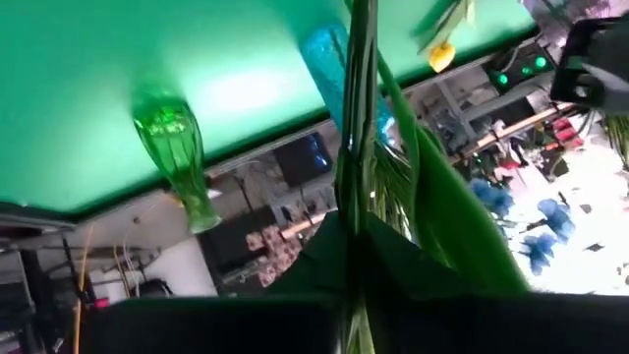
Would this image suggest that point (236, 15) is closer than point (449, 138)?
Yes

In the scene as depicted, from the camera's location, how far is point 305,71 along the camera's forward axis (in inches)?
15.47

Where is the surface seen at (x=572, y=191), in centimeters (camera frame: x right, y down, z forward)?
(301.8, 17.7, 364.1)

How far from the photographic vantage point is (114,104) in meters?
0.298

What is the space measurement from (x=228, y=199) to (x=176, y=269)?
1.407 meters

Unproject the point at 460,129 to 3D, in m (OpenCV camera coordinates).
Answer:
(1.520, -0.473, 3.228)

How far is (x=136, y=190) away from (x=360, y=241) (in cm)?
49.9

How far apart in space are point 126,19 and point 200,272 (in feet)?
13.695

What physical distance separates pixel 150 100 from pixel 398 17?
289mm

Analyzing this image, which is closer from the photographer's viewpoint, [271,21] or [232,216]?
[271,21]

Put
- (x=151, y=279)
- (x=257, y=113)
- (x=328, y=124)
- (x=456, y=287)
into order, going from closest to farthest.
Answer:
(x=456, y=287) < (x=257, y=113) < (x=328, y=124) < (x=151, y=279)

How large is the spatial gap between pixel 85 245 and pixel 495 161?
13.759 feet

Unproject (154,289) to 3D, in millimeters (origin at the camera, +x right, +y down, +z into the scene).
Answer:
(-1938, 1414, 3949)

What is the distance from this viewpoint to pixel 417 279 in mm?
62

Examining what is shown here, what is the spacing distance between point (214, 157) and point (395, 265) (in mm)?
482

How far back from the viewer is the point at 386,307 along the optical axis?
0.231 ft

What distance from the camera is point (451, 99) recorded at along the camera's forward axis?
328.2 centimetres

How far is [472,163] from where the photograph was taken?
347.0 centimetres

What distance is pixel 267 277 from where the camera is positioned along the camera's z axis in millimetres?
3073

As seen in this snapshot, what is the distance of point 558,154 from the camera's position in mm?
3545

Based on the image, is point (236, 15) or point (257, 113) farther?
point (257, 113)

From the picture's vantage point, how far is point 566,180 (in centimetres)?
363.6

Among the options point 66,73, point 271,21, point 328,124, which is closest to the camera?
point 66,73
